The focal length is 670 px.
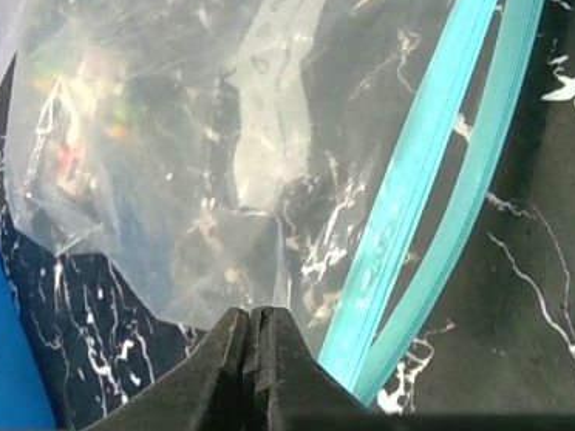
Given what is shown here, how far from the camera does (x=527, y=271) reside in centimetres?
22.5

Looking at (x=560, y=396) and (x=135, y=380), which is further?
(x=135, y=380)

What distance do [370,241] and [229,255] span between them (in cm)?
15.7

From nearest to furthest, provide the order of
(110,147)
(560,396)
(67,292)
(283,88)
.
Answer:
1. (560,396)
2. (283,88)
3. (110,147)
4. (67,292)

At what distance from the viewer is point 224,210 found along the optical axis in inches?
13.66

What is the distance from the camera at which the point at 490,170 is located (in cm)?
22.9

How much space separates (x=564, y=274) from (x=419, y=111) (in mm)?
75

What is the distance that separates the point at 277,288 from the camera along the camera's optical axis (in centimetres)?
31.3

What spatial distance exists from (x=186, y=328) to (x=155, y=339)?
0.101 ft

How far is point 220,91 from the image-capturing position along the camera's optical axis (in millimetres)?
357

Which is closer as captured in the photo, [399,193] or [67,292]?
[399,193]

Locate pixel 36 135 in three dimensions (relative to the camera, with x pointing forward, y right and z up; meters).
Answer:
(0.509, -0.190, 0.061)

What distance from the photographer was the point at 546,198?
0.22 metres

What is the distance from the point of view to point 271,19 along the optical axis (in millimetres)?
330

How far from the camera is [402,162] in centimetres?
19.3

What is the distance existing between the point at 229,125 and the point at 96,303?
0.546ft

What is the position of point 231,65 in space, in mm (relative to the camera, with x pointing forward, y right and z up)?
(351, -29, 77)

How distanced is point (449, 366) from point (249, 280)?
0.384 ft

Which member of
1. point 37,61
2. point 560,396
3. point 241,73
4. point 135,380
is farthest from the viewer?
point 37,61

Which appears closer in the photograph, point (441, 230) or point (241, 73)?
point (441, 230)

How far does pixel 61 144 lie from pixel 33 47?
0.11 meters

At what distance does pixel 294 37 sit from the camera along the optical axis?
317 millimetres

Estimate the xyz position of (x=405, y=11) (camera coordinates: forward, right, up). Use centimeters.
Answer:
(27.1, 4.7, 8.1)
